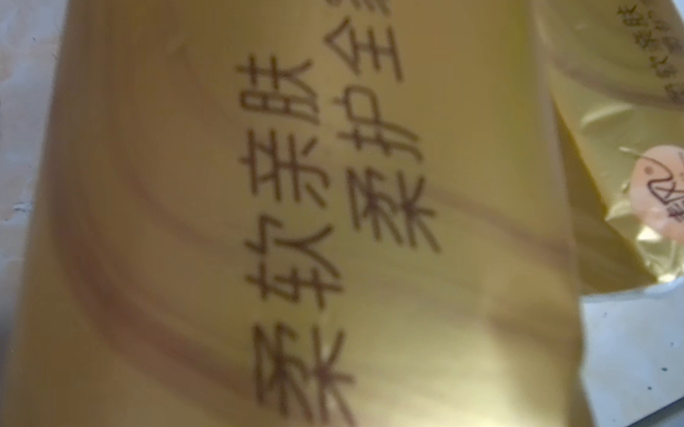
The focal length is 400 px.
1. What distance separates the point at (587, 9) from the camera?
Maybe 160 millimetres.
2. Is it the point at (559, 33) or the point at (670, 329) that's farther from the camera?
It would be the point at (670, 329).
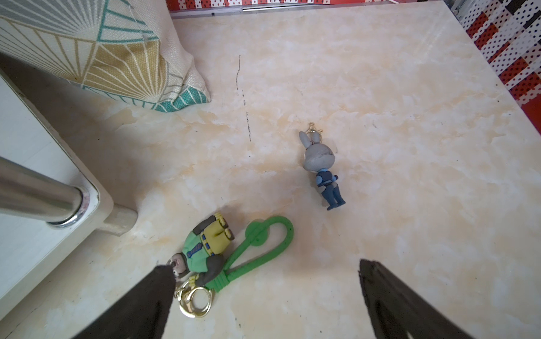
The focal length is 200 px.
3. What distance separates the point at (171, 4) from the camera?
Maybe 394 millimetres.
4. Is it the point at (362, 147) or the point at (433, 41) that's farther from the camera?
It would be the point at (433, 41).
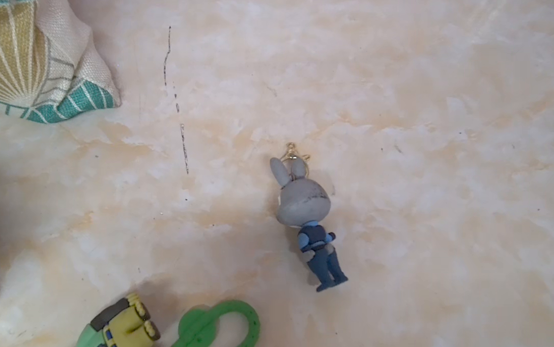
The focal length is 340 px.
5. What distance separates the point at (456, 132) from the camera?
Maybe 298 millimetres.
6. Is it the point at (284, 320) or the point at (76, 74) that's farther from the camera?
It would be the point at (76, 74).
